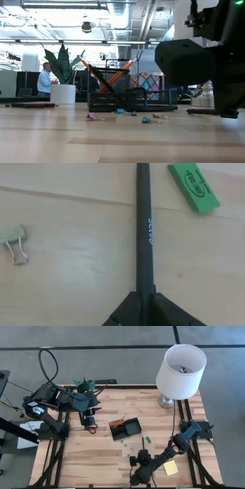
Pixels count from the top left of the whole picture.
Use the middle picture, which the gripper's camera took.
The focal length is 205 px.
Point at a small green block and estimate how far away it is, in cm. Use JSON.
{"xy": [193, 177], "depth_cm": 15.5}
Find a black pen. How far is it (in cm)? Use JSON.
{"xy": [143, 226], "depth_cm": 13.4}
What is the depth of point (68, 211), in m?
0.138
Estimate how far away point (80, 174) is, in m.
0.149
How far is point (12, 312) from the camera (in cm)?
11.3
